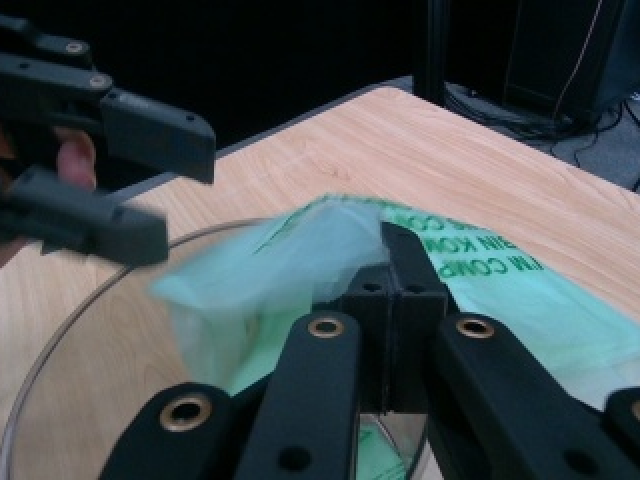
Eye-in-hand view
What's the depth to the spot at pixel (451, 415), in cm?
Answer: 7.0
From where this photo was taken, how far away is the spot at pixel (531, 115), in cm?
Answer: 157.8
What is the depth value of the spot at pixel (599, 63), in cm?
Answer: 132.3
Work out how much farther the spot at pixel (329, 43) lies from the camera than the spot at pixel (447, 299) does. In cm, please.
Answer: 139.6
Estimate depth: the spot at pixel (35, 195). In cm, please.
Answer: 12.0
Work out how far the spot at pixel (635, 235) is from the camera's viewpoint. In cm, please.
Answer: 39.1
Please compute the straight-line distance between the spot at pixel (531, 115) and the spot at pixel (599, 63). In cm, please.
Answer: 28.6
